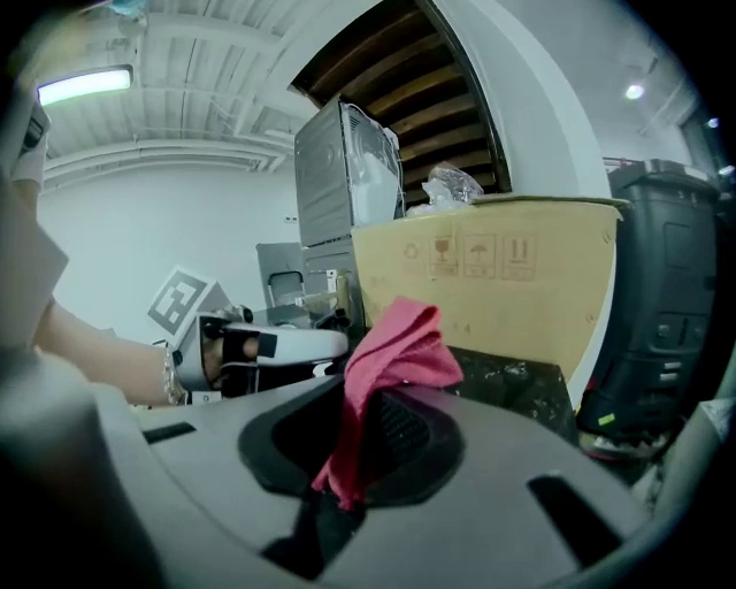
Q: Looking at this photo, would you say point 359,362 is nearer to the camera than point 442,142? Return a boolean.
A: true
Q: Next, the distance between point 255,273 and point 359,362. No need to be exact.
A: 245 centimetres
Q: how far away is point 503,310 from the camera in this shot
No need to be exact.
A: 24 centimetres
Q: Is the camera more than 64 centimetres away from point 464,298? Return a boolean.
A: false
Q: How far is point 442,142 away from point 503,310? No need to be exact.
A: 185 centimetres
